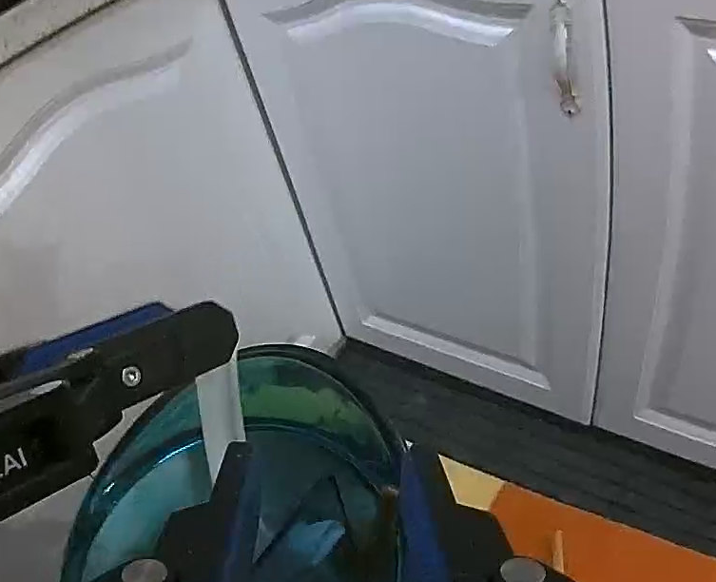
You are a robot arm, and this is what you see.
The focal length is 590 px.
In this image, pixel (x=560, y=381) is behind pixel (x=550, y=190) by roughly 19.2 cm.
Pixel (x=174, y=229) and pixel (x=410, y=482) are 63.2 cm apart.
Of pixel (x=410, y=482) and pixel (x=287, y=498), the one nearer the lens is pixel (x=410, y=482).
